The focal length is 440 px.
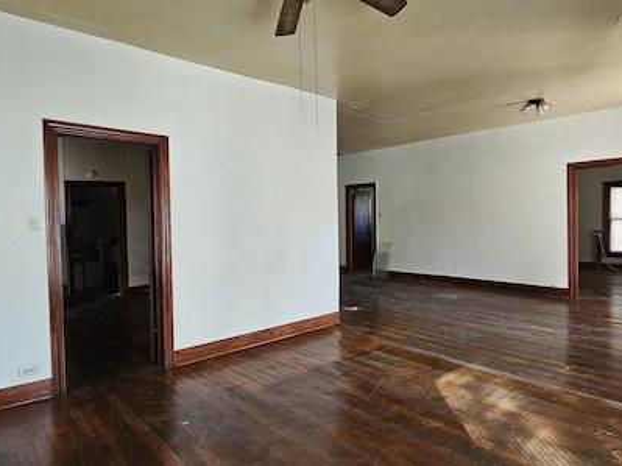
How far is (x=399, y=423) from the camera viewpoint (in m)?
2.63

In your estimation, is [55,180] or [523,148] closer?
[55,180]

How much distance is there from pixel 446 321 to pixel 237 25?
12.6 ft

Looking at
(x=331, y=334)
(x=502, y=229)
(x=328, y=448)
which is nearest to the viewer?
(x=328, y=448)

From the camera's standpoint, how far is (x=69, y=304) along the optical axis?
250 inches

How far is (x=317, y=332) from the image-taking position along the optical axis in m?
4.75

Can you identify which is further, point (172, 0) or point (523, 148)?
point (523, 148)

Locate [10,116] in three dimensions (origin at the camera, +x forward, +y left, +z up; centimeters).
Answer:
(292, 203, 79)

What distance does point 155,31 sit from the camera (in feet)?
10.4

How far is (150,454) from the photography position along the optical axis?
91.6 inches

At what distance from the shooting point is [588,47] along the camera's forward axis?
365cm

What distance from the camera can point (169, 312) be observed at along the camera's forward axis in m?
3.67

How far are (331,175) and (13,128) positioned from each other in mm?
3078

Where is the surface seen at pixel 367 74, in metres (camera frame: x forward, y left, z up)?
(4.21, -0.54, 1.53)

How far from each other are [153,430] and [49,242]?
1.53m

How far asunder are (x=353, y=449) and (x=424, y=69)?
10.9 feet

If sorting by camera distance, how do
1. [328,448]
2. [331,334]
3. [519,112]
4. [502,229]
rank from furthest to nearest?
1. [502,229]
2. [519,112]
3. [331,334]
4. [328,448]

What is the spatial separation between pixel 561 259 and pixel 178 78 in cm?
585

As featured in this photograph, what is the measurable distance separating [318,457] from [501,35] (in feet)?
10.5

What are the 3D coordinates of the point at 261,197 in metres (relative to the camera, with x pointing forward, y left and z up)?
(4.35, 0.50, 0.36)

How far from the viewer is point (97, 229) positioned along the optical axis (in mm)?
8251

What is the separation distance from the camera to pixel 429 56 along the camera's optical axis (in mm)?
3776

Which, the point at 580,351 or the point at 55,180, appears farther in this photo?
the point at 580,351
